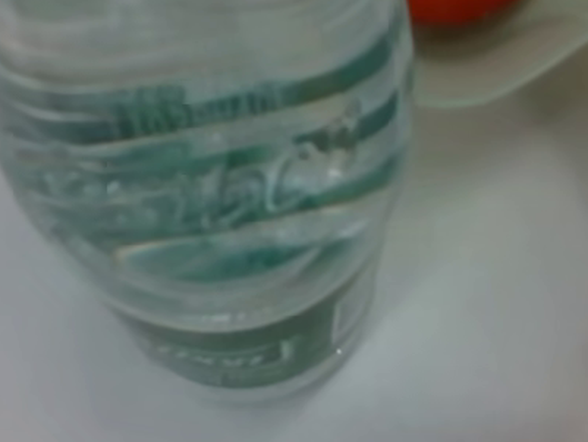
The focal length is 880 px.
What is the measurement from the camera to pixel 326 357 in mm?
194

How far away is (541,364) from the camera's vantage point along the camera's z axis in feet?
0.704

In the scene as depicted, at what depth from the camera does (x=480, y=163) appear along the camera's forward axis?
233 mm

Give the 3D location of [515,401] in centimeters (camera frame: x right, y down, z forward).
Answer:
(5.2, 4.3, 21.1)

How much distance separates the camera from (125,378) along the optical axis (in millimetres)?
214

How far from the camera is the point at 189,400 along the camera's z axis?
0.212 m

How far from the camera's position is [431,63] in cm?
24.0

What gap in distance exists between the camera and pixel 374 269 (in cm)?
22.3

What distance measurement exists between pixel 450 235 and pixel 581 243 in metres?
0.033

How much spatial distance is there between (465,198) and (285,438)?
76 mm

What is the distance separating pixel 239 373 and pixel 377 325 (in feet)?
0.194

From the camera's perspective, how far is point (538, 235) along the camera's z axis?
0.741 ft

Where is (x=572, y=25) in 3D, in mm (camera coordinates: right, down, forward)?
(75, -53, 239)

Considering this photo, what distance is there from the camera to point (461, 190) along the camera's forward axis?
230 mm

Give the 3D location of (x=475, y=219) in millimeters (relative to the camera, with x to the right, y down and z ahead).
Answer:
(47, 0, 227)

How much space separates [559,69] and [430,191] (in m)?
0.052

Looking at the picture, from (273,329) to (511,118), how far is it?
119mm

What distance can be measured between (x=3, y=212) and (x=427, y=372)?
11.4cm
